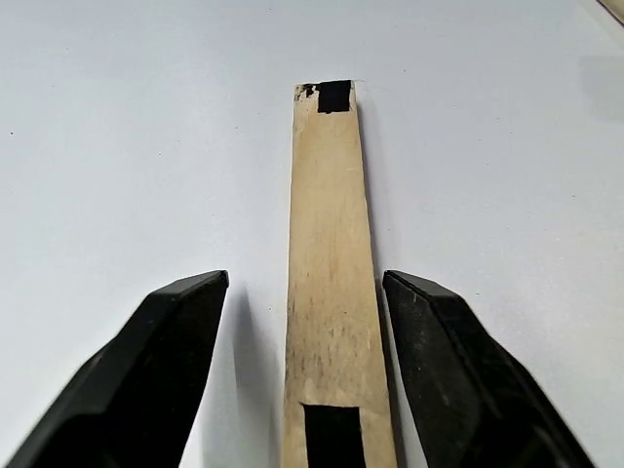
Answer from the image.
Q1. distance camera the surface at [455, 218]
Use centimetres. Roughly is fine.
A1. 12 centimetres.

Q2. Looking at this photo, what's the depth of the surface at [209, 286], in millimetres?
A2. 88 millimetres.

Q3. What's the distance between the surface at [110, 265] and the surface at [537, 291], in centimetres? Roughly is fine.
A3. 16 centimetres.

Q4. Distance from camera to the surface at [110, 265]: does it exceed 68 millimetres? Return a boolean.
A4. True

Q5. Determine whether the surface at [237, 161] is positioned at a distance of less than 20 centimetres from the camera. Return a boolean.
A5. True

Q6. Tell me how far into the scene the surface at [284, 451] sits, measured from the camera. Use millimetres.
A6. 72 millimetres.

